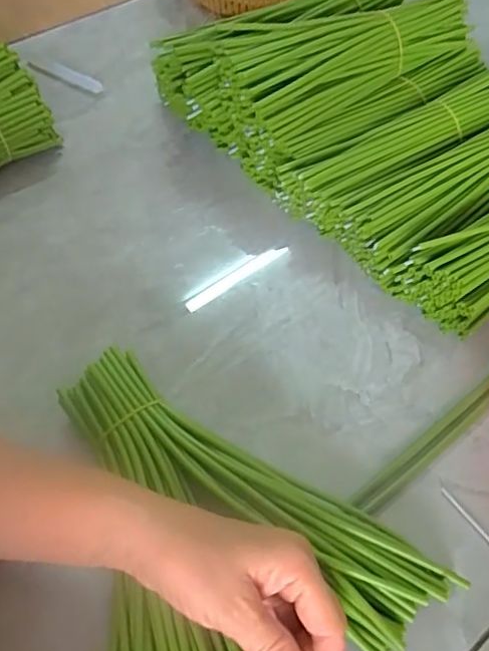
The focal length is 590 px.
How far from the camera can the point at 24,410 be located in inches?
17.45

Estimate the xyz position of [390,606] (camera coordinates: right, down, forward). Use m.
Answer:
(0.085, 0.165, 0.331)

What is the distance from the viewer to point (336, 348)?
46.4cm

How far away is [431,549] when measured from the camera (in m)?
0.373

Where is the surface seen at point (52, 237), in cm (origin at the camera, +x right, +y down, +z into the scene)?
(-17.1, -7.8, 54.0)

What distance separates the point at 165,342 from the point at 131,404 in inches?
3.98

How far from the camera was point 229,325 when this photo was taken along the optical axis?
482mm

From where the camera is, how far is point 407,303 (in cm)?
48.6

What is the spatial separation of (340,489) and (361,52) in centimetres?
39.8

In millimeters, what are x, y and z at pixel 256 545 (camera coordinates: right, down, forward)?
(6, 112, 293)

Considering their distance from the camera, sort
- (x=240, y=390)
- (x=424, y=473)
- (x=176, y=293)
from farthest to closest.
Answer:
(x=176, y=293), (x=240, y=390), (x=424, y=473)

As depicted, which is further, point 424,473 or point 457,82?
point 457,82

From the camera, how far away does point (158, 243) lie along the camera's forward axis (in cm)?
53.1

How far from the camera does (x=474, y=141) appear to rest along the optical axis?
1.779 ft

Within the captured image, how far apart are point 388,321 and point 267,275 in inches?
4.33

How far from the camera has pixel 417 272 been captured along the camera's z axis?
0.463 meters

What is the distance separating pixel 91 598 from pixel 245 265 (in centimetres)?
28.6

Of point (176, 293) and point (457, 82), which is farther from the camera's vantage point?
point (457, 82)

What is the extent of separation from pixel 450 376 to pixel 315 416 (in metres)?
0.113

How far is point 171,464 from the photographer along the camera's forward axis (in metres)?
0.375

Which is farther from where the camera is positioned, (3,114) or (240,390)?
(3,114)

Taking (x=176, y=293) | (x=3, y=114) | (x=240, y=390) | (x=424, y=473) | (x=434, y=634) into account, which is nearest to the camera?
(x=434, y=634)

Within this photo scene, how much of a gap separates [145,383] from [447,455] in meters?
0.218
